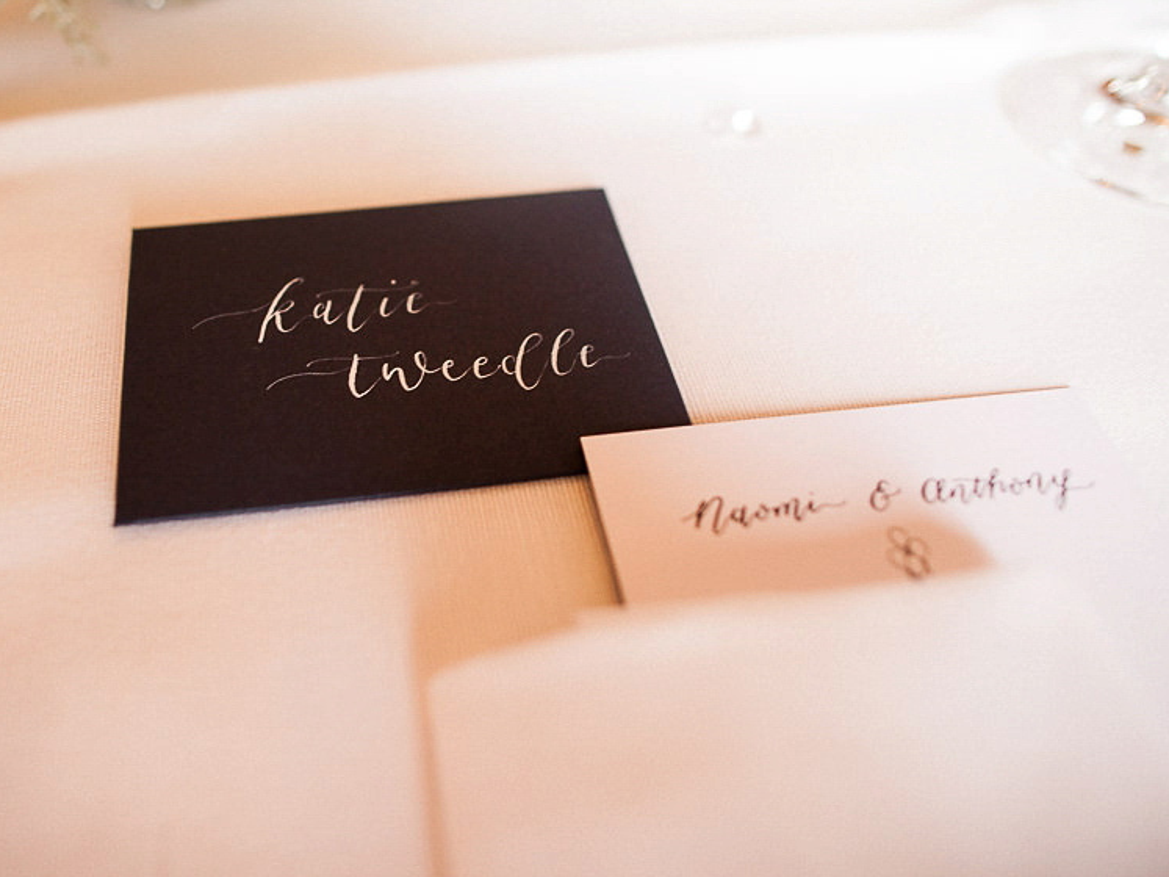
the black place card near (x=377, y=354) overall length:
111 mm
3D distance between the white place card near (x=859, y=494) and the black place card near (x=377, y=354):
98 mm
